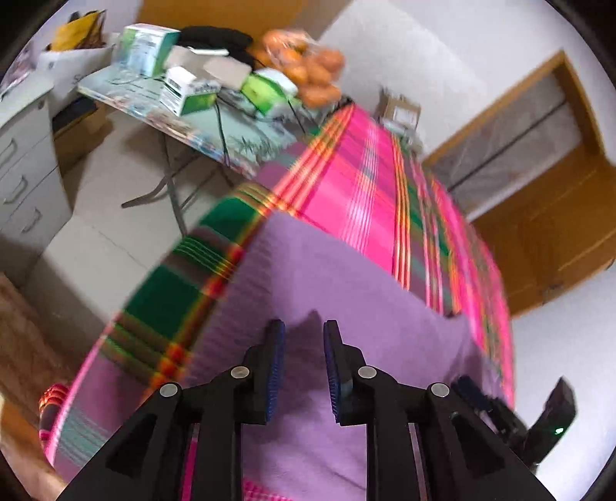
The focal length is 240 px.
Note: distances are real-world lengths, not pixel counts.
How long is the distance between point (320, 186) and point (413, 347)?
0.179 metres

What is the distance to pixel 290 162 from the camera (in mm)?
226

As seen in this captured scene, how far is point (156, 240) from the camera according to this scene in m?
0.764

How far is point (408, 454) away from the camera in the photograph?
0.041m

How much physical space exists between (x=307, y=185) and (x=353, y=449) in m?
0.224

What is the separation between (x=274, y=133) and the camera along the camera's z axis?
17.94 inches

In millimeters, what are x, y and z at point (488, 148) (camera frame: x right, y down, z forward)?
(1353, -864, 1223)

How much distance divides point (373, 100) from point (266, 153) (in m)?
1.111

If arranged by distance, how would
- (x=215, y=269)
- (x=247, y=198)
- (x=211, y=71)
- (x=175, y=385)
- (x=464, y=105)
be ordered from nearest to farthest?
(x=175, y=385), (x=215, y=269), (x=247, y=198), (x=211, y=71), (x=464, y=105)

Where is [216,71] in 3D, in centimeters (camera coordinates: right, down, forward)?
(-21.3, -45.7, 39.4)

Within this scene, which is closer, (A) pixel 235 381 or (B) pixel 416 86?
(A) pixel 235 381

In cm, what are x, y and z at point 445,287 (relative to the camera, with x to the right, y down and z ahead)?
(20.2, 3.3, 30.3)

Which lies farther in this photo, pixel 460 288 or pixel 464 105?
pixel 464 105

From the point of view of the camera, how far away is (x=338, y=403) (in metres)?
0.070

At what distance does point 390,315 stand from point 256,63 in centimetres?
71.5

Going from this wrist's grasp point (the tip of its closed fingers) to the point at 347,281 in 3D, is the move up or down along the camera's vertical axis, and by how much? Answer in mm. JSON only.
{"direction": "up", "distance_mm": 24}

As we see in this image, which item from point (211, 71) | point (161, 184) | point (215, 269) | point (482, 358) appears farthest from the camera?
point (161, 184)

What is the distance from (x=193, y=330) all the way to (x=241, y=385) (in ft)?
0.206

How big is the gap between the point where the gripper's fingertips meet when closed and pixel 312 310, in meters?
0.012

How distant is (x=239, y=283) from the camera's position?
0.390 feet

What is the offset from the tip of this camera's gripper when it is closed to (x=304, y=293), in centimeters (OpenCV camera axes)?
(-0.1, -1.8, 0.9)

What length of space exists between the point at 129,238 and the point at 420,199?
925 millimetres

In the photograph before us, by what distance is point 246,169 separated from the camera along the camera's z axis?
14.44 inches

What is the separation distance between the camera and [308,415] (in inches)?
4.47

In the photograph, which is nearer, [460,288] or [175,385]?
[175,385]

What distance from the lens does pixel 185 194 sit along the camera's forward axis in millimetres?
875

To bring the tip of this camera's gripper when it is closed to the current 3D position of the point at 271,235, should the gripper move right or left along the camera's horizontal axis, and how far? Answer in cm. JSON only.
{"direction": "left", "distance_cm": 2.1}
